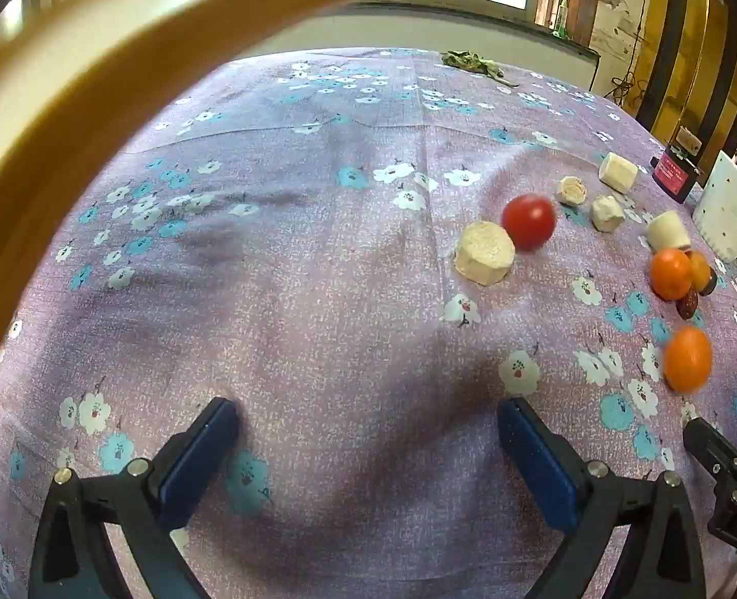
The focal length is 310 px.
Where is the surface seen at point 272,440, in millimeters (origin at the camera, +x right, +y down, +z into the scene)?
(-35, 51, 103)

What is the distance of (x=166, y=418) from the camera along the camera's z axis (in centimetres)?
10.3

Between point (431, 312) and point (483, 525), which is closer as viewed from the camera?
point (483, 525)

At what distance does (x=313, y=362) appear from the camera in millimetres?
121

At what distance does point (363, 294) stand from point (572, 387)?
0.10m

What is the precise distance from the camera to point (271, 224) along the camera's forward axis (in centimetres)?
16.7

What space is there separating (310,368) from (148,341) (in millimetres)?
84

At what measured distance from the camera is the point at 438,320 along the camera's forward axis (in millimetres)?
130

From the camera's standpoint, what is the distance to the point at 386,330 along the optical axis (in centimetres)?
12.9

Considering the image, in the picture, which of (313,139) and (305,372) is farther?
(313,139)

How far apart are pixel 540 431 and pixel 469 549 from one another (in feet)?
0.16

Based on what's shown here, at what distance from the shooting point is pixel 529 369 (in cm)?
11.7

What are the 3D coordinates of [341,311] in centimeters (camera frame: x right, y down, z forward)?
(-1.2, 0.5, 13.4)

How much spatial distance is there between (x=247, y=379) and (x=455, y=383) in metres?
0.08

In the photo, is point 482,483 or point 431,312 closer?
point 482,483

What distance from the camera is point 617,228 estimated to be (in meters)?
0.18

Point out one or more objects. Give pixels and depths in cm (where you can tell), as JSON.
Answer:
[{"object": "wooden chair rail", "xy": [66, 85]}, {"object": "pale chunk", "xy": [484, 253], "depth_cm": 13.9}, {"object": "tomato", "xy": [529, 222], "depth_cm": 14.0}]

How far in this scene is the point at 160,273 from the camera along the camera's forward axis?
14.8cm
